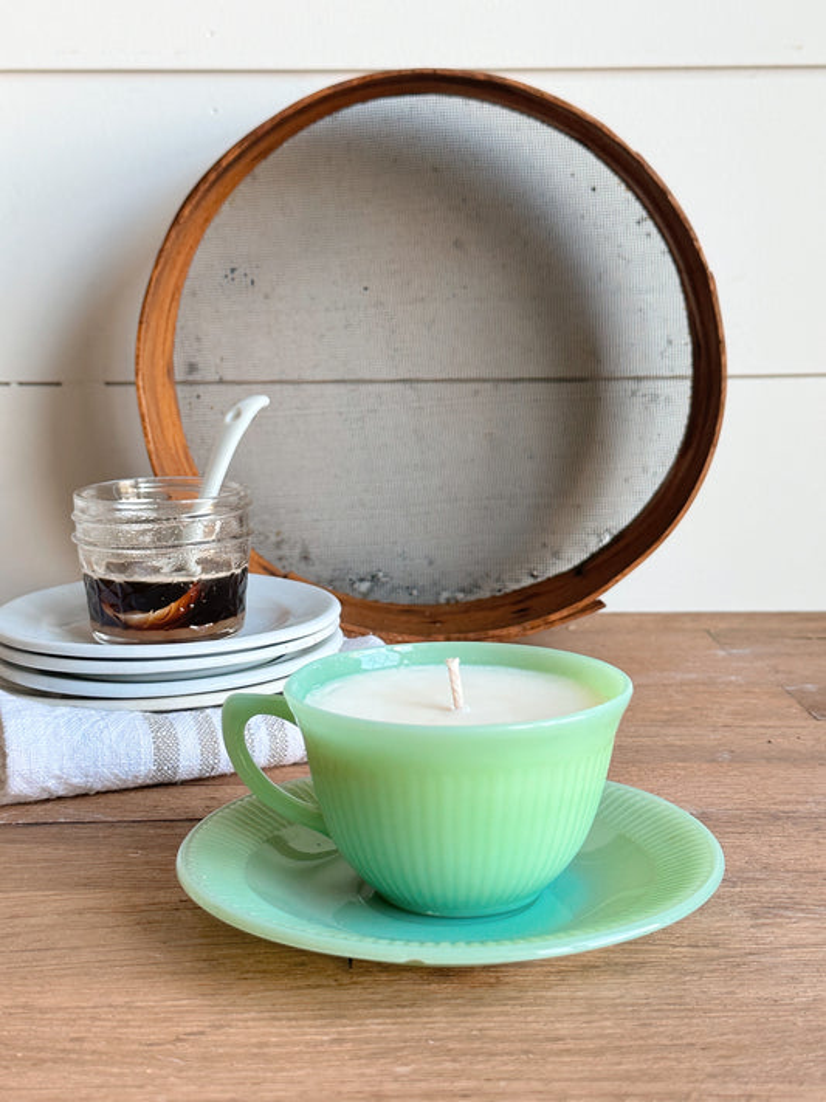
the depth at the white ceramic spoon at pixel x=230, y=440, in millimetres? About 691 millimetres.
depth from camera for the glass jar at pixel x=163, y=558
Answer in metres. I'd say 0.660 metres.
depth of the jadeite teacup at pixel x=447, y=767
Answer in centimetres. 47.9 centimetres or so.
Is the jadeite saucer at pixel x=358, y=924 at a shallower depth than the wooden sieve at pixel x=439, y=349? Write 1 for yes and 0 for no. 1
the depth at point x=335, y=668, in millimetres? About 526 millimetres.
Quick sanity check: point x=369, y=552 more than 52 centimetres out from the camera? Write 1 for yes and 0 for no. 1
